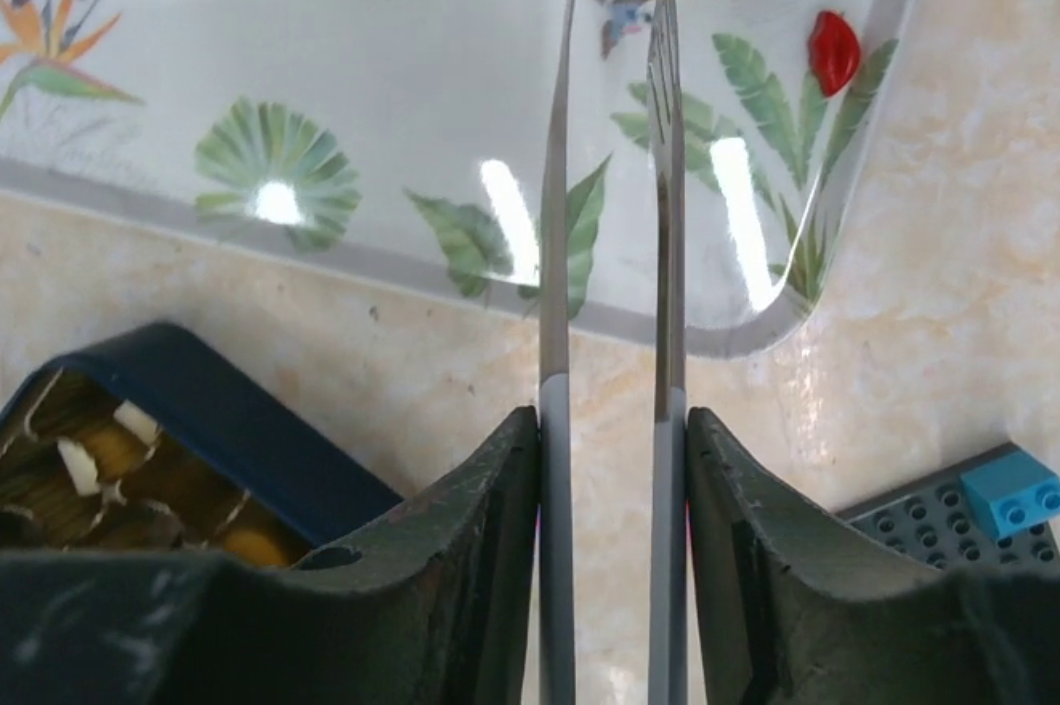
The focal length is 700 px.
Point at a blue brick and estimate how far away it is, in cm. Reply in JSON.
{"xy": [1015, 489], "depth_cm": 29.9}
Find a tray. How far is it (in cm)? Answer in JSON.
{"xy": [212, 95], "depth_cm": 29.1}
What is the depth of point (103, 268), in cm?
31.6
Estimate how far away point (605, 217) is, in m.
0.303
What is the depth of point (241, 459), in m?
0.281
